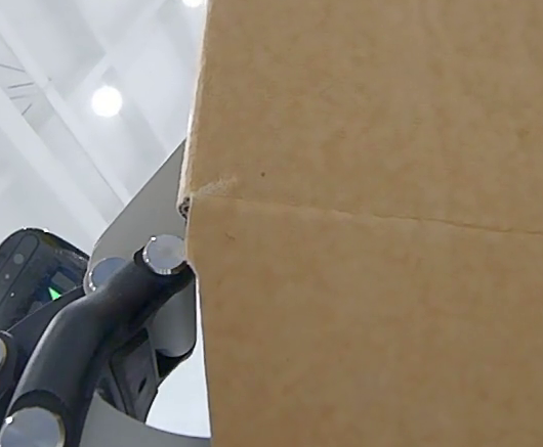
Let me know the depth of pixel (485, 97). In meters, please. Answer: 0.066
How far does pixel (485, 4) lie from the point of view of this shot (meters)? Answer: 0.070
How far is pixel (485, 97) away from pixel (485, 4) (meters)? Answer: 0.017
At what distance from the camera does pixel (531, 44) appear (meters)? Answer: 0.069
